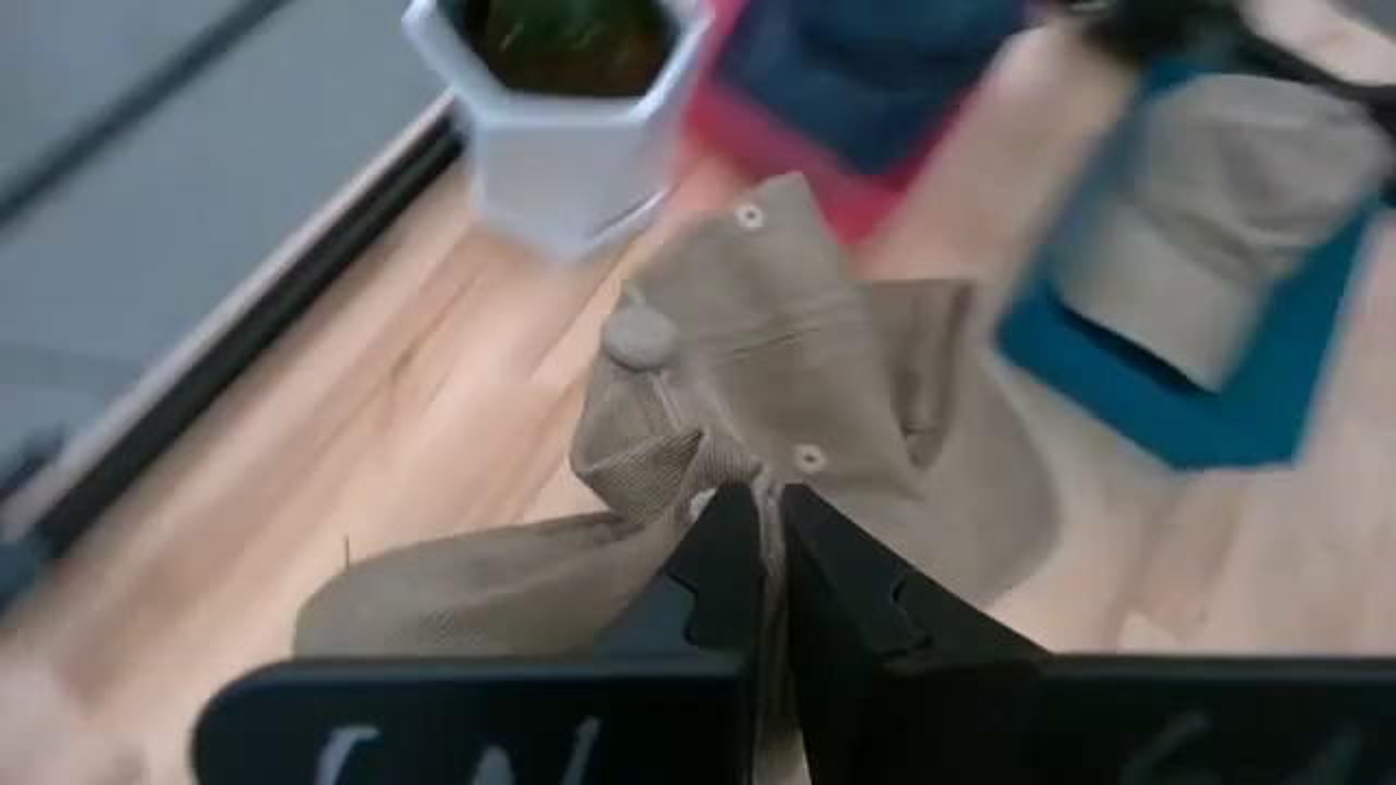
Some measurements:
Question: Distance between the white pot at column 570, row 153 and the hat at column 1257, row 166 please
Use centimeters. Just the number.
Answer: 41.8

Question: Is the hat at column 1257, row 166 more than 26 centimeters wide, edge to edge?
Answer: No

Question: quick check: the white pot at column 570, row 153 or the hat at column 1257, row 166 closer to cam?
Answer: white pot

